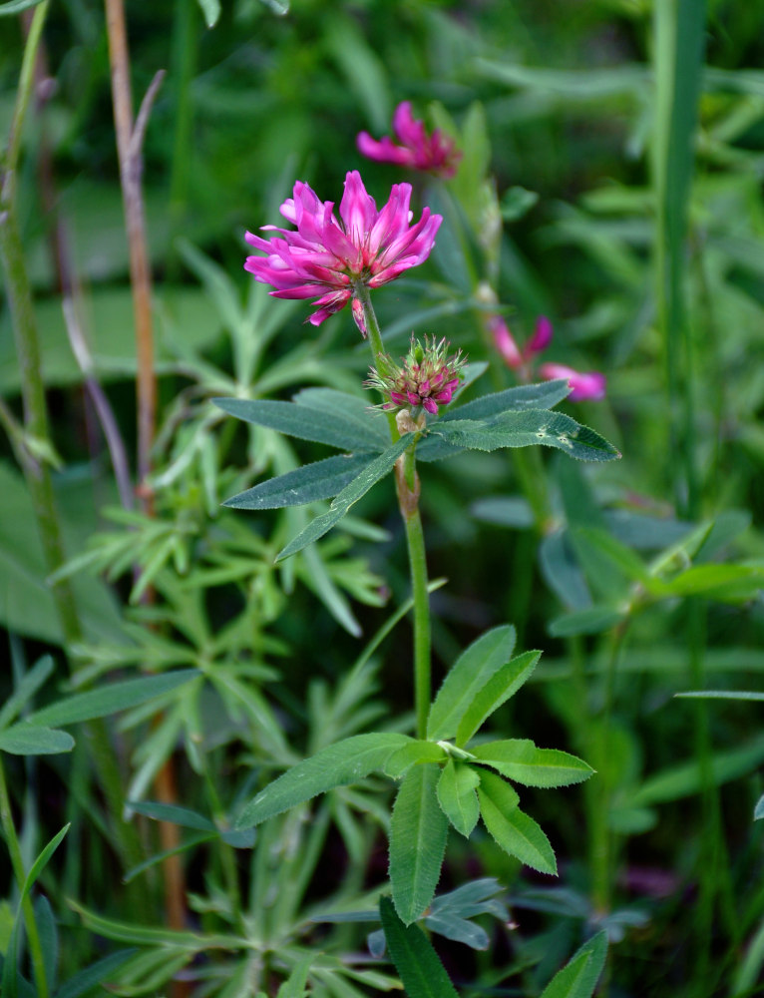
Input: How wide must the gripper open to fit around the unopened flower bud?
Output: 1.6 cm
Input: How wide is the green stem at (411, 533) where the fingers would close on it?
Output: 0.3 cm
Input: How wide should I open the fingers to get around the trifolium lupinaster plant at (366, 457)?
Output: 5.7 cm
